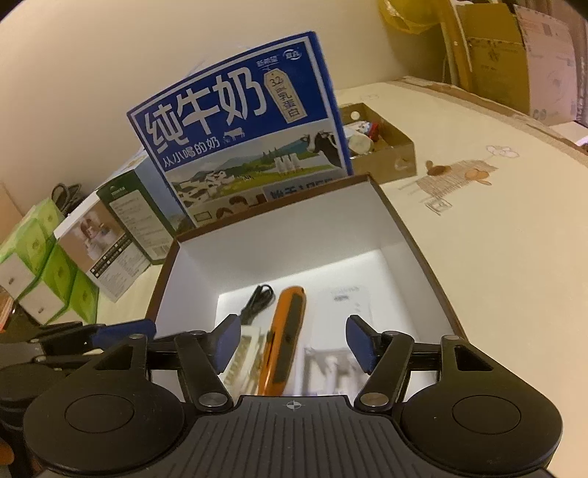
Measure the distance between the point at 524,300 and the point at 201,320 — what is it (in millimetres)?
396

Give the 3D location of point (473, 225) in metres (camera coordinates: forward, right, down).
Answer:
(0.331, 0.257, -0.042)

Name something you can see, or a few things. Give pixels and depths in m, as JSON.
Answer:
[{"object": "cream table", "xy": [495, 257], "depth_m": 0.284}, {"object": "orange utility knife", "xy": [285, 331], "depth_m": 0.282}]

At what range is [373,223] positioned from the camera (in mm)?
324

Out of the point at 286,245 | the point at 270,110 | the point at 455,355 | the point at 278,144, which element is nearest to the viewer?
the point at 455,355

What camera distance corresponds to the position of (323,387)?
251 millimetres

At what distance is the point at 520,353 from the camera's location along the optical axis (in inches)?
7.75

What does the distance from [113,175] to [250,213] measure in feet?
0.941

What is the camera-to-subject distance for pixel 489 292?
0.849ft

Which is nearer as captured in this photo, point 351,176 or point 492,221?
point 351,176

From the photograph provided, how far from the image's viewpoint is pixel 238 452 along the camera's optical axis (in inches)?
1.64

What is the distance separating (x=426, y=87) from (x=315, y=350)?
1.017 metres

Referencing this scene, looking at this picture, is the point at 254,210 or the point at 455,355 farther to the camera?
the point at 254,210

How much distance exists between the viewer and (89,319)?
437mm

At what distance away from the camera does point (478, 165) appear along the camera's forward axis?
1.367 ft

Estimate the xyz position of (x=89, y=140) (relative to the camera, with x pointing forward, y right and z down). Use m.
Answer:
(0.839, -0.850, -0.479)

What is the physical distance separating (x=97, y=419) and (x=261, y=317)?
0.993ft

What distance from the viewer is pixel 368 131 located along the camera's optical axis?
569 millimetres
